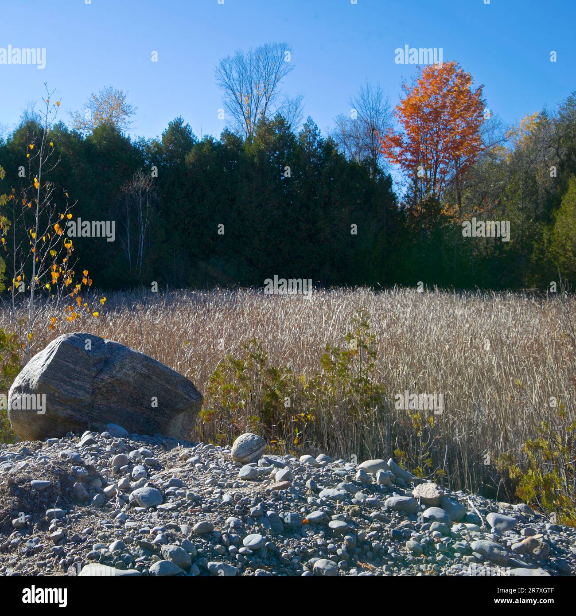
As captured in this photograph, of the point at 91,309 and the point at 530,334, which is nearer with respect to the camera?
the point at 530,334

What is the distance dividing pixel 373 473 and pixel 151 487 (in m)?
1.16

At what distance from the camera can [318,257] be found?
14727 millimetres

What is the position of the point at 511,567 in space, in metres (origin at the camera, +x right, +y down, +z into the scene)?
(0.90, 1.05, 2.20)

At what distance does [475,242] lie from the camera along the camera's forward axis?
15.1 meters

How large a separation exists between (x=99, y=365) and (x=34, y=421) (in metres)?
0.54

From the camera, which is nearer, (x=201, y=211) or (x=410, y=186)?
(x=201, y=211)

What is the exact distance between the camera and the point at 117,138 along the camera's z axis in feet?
45.5

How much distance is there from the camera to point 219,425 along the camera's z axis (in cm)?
437

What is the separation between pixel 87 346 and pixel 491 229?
1318 centimetres

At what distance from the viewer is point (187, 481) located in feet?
8.89

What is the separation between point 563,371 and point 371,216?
10.9 metres

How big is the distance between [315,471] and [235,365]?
1.53 m

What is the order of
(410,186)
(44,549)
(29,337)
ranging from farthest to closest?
1. (410,186)
2. (29,337)
3. (44,549)

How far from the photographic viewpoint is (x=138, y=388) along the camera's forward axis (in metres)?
3.76

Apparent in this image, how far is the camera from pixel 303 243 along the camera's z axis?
580 inches

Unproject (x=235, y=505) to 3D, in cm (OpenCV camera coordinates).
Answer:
(-24, 88, 242)

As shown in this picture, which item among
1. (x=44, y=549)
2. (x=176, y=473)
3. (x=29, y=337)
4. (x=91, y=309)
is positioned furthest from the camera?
(x=91, y=309)

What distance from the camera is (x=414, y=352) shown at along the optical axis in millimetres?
5465

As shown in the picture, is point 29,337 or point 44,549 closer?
point 44,549

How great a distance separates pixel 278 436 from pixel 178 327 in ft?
9.15

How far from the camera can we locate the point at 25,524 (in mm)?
2336

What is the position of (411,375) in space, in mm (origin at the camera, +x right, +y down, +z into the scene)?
(1067, 581, 4707)
